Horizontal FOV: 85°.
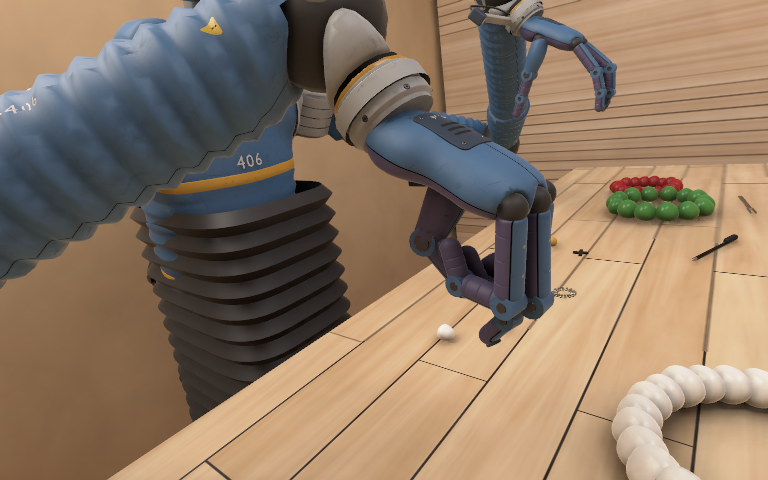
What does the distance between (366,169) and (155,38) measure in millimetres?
1873

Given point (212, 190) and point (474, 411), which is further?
point (212, 190)

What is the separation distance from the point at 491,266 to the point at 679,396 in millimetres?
236

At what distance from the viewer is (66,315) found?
3.803ft

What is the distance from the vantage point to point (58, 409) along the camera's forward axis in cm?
116.3

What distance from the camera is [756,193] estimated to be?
3.131 ft

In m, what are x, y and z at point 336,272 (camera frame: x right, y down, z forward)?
(-0.104, 0.071, 0.915)

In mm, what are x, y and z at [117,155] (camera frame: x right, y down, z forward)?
(-144, -46, 225)

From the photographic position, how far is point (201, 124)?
23.4 centimetres

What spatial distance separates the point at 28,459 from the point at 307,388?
115.5 centimetres

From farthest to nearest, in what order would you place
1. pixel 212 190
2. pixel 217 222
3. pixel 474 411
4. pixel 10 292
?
pixel 10 292 → pixel 212 190 → pixel 217 222 → pixel 474 411

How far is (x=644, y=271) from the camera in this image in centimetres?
65.2

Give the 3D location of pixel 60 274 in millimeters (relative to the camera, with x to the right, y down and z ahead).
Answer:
(-884, 94, 1141)

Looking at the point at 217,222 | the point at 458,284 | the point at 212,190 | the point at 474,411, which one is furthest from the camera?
the point at 212,190

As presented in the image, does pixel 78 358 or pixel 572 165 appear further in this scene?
pixel 572 165

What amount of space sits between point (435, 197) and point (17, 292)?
50.08 inches

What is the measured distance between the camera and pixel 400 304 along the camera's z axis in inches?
25.80

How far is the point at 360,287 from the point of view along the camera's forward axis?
2120 millimetres

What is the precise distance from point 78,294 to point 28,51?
0.64 meters

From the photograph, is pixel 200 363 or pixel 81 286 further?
pixel 81 286

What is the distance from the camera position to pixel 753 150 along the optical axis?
1751 mm

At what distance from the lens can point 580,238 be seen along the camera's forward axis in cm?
82.8

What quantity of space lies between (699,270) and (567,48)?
39.7 centimetres
